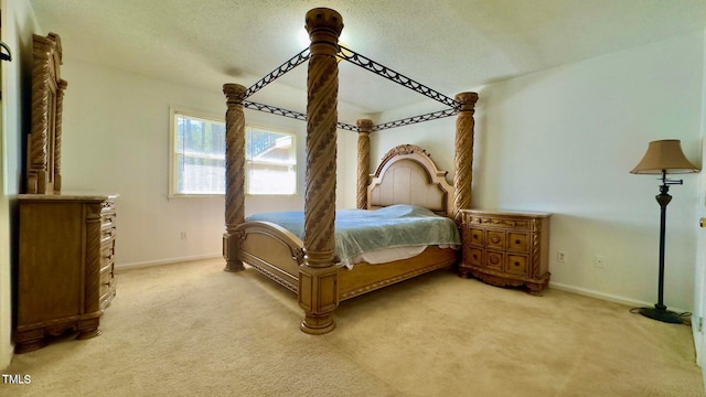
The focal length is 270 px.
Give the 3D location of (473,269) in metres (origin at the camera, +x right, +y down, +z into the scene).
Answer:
(1.48, 0.87, 3.29)

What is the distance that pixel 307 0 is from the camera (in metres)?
2.06

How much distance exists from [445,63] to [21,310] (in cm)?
409

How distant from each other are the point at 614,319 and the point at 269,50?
13.4 feet

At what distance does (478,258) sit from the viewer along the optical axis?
3246 millimetres

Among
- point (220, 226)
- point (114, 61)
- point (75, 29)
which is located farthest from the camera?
point (220, 226)

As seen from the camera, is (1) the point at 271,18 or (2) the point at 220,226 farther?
(2) the point at 220,226

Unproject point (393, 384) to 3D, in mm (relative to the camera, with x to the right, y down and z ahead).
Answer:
(220, 1014, 1464)

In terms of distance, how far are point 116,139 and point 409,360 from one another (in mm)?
4149

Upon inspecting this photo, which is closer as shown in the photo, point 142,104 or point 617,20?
point 617,20

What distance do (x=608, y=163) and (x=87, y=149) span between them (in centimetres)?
585

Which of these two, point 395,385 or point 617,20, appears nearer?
point 395,385

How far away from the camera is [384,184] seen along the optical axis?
471 centimetres

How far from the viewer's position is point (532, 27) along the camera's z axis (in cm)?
236

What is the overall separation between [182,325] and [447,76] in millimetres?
3848

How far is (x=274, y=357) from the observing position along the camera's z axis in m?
1.69

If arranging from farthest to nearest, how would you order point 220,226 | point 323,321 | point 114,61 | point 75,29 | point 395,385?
1. point 220,226
2. point 114,61
3. point 75,29
4. point 323,321
5. point 395,385

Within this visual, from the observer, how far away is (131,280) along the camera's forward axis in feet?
9.88

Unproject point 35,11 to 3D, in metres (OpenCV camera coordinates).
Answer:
(-2.62, -1.54, 2.21)

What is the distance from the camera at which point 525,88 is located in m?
3.33

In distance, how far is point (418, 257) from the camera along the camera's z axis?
303 centimetres

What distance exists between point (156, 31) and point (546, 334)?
166 inches

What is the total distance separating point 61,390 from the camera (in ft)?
4.47
